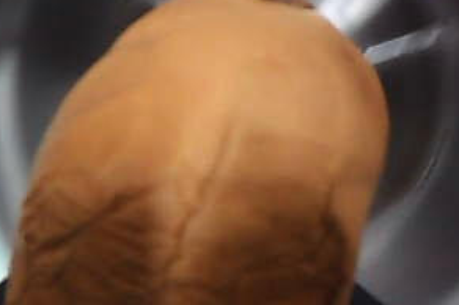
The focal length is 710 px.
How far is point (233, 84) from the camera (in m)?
0.087
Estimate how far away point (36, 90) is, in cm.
19.1
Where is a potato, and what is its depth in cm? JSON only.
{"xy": [192, 252], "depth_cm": 8.3}
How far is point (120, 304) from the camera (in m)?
0.084
